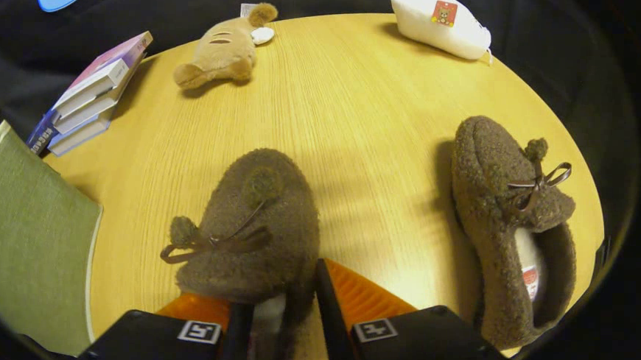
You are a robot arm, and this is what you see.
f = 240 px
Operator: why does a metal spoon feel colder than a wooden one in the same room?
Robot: Metal conducts heat away from your hand faster than wood does.
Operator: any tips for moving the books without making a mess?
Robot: Support the stack from underneath and keep it level so the books don't slide apart.
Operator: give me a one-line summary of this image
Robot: A wrist-camera view of a round wood-grain table with a pair of fuzzy brown shoes, a tan plush, a stack of books, a white soft item and something green at the left edge.
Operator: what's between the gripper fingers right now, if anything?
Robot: One of the fuzzy brown shoes is at the fingers, with its heel end between them.
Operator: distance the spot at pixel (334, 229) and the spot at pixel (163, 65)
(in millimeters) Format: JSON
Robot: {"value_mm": 543}
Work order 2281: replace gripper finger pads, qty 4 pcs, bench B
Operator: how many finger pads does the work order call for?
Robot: 4 pcs
